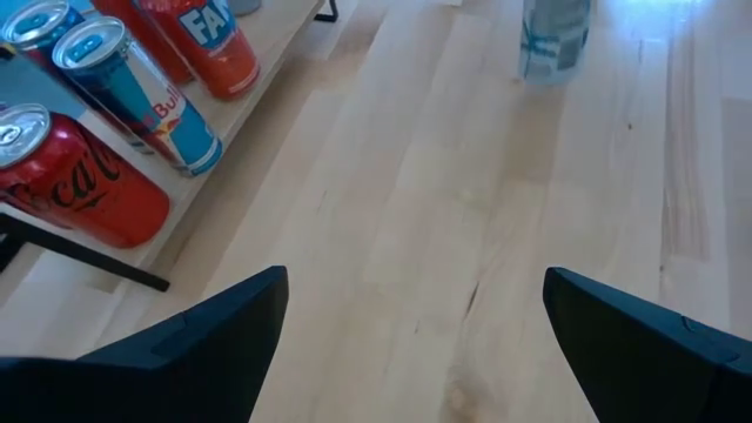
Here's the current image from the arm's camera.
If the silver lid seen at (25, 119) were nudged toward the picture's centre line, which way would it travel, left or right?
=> Right.
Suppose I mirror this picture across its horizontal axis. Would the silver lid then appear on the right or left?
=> Left.
